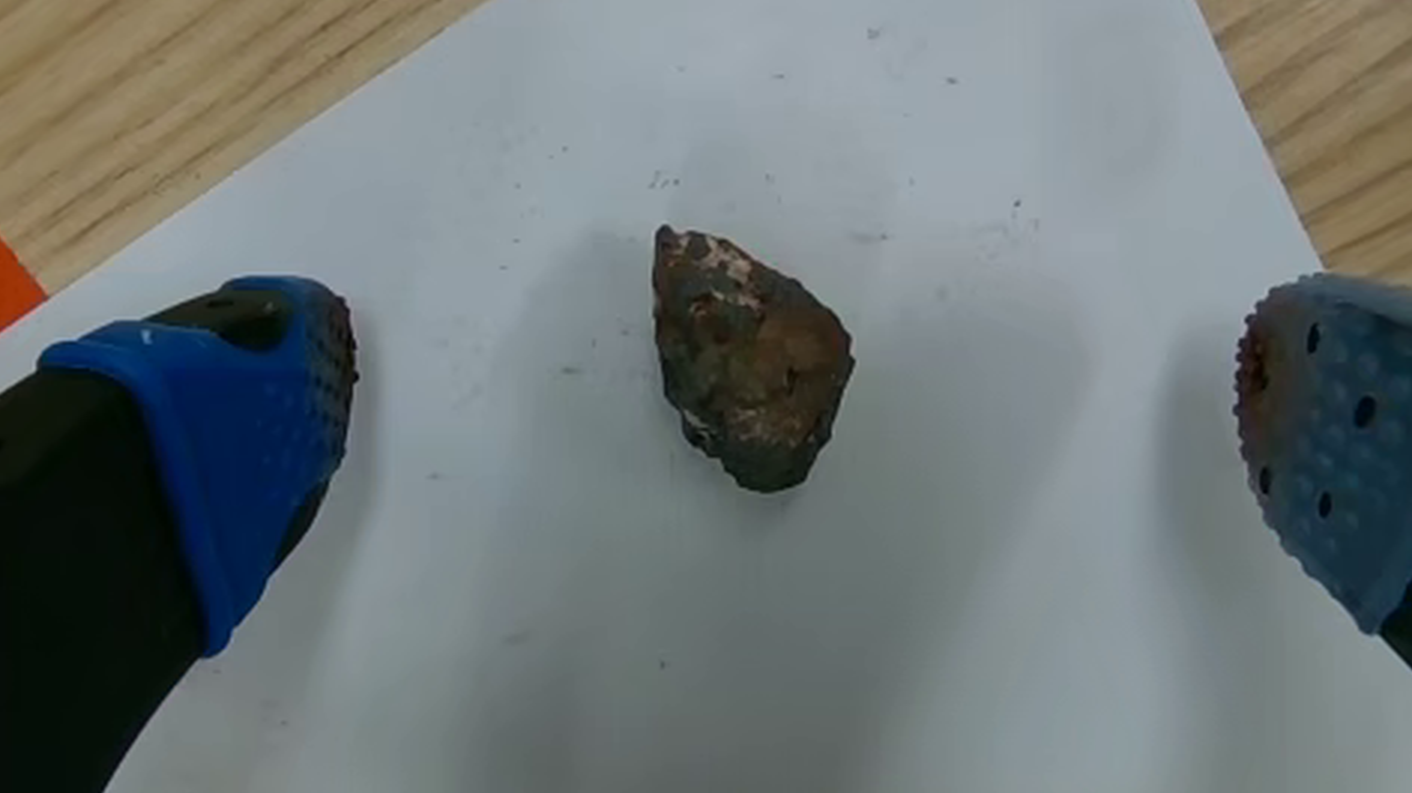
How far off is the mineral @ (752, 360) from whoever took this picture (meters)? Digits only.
0.117

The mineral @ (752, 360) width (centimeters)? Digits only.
2.2

